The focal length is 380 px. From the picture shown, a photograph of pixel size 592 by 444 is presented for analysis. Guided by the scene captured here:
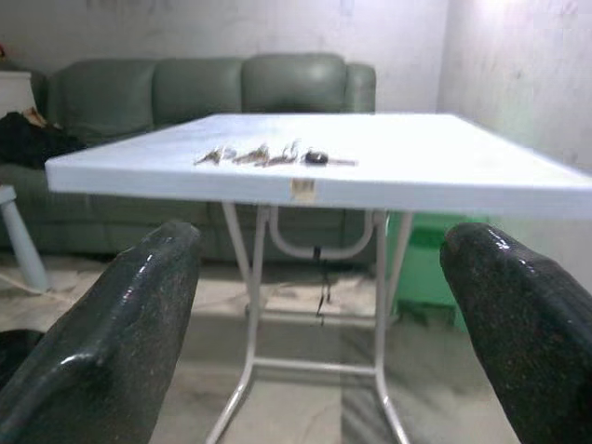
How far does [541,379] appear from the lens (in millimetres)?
66

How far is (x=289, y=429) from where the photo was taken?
942 mm

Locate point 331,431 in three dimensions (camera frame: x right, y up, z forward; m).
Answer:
(0.088, -0.517, 0.935)

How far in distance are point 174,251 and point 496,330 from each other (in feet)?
0.230

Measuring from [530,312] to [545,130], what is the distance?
115.4 cm

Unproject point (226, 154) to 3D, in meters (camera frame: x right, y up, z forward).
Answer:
(-0.112, 0.110, 0.605)

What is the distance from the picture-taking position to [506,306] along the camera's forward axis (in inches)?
2.94

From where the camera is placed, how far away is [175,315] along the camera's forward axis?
8.2 centimetres

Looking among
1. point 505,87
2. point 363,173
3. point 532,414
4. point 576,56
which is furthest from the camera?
point 505,87

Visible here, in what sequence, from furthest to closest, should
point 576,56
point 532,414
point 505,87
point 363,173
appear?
point 505,87
point 576,56
point 363,173
point 532,414

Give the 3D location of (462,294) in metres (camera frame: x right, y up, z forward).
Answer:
(0.040, -0.018, 0.092)

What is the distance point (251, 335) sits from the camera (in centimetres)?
97.1

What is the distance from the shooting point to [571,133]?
0.902 metres

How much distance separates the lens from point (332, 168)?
1.716 ft

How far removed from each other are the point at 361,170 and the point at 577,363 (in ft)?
1.528

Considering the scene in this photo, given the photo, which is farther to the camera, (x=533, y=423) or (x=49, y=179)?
(x=49, y=179)

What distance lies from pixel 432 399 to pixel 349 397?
22.1 cm

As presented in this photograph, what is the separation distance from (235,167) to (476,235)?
0.457 meters

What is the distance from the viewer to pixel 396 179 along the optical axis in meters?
0.474

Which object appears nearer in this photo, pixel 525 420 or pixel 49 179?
pixel 525 420

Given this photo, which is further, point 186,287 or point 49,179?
point 49,179

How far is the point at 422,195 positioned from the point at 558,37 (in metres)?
0.842

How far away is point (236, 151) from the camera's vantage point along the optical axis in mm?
628
